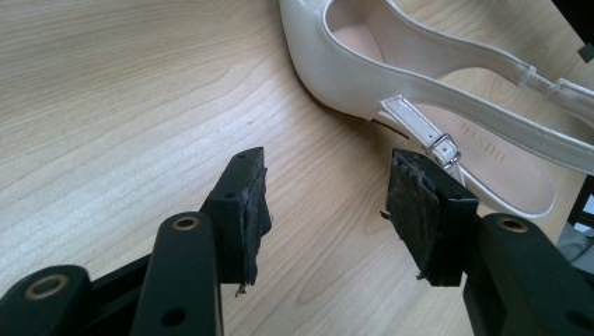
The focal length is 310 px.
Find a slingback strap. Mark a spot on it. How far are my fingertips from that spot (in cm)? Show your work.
Where the fingertips would meet: at (324, 173), depth ≈ 11.2 cm
Slingback strap: at (437, 143), depth ≈ 13.3 cm
Ahead = object depth - fingertip depth = 13.3 - 11.2 = 2.1 cm
Right of the fingertips ≈ 5.2 cm
Down from the fingertips ≈ -1.3 cm
Straight-line distance = √(ahead² + right² + down²) = √(2.1² + 5.2² + (-1.3)²) = 5.8 cm
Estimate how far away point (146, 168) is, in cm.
14.9
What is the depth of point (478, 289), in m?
0.070
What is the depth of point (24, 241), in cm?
12.2
